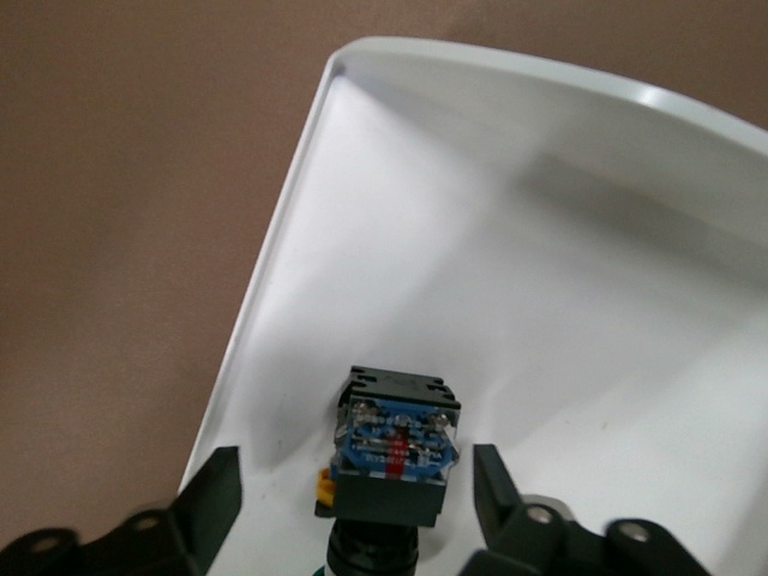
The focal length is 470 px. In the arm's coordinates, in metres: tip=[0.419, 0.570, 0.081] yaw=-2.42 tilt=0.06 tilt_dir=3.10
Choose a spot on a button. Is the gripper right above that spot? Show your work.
Button: at (394, 450)
Where the gripper would land: (356, 458)
Gap right in the picture: about 0.012 m
Gap up in the picture: about 0.017 m
Picture right, in the arm's axes = (cos(yaw), sin(yaw)) = (cos(-2.42), sin(-2.42)) = (-0.751, -0.661)
Picture up, in the arm's axes = (-sin(yaw), cos(yaw)) = (0.661, -0.751)
Move = gap right * picture right + gap up * picture up = 0.012 * (-0.751, -0.661) + 0.017 * (0.661, -0.751) = (0.002, -0.021) m
Target = tip + move = (0.419, 0.570) + (0.002, -0.021) = (0.421, 0.549) m
Length of the move = sqrt(0.002^2 + (-0.021)^2) = 0.021 m
Lined up (within 0.02 m)? 0.021 >= 0.02, so no
